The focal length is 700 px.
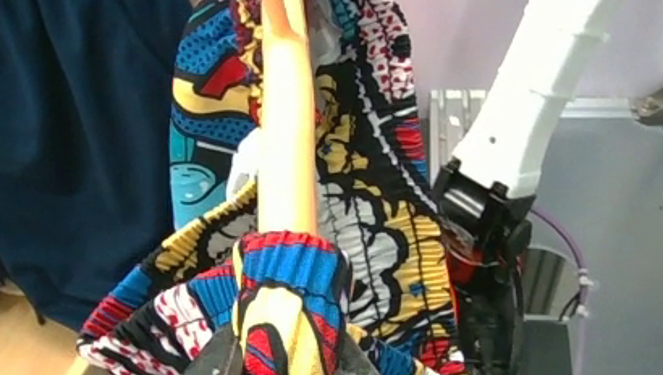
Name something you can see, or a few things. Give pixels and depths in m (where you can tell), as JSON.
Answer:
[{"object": "hanger", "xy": [285, 102]}, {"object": "shorts", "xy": [285, 328], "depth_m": 0.112}]

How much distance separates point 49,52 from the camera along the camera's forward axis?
1.634 feet

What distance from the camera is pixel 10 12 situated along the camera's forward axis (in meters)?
0.471

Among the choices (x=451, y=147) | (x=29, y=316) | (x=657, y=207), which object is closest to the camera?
(x=29, y=316)

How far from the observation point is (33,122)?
1.748ft

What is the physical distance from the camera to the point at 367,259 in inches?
9.58

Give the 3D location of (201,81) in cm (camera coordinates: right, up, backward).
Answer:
(-3.8, 3.1, -20.7)

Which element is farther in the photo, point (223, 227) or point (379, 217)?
point (379, 217)

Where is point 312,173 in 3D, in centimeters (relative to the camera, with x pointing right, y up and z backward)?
(-0.4, 0.2, -14.3)

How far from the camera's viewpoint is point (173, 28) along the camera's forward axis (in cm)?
48.7

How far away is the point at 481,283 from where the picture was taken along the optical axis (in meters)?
0.653

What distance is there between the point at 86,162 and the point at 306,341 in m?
0.513

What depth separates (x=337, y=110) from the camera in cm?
23.7

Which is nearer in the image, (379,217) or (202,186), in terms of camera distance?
(202,186)

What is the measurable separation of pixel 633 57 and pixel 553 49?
0.348 m

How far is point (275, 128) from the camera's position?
0.486ft

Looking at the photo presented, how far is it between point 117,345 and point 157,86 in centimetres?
34.7

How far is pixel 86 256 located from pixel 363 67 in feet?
1.585
